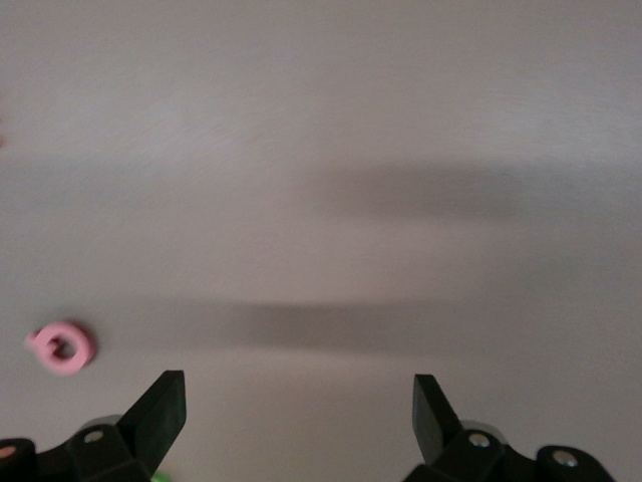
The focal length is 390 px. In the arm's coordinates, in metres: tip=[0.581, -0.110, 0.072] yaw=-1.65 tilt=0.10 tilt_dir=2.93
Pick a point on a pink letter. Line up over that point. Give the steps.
Pink letter: pixel (60, 346)
Spot straight below the gripper: (309, 322)
Offset right in the picture ≈ -0.159 m
Offset up in the picture ≈ -0.015 m
Picture right, in the arm's axes = (cos(yaw), sin(yaw)) = (cos(-1.65), sin(-1.65)) = (-0.079, -0.997)
Picture up, in the arm's axes = (-sin(yaw), cos(yaw)) = (0.997, -0.079)
Move = offset right × picture right + offset up × picture up = -0.159 × (-0.079, -0.997) + (-0.015) × (0.997, -0.079) = (-0.002, 0.160) m
Goal = tip + move = (0.581, -0.110) + (-0.002, 0.160) = (0.579, 0.050) m
Length of the move = √((-0.002)² + 0.160²) = 0.160 m
Lined up to begin with (within 0.02 m)? 0.160 ≥ 0.02, so no
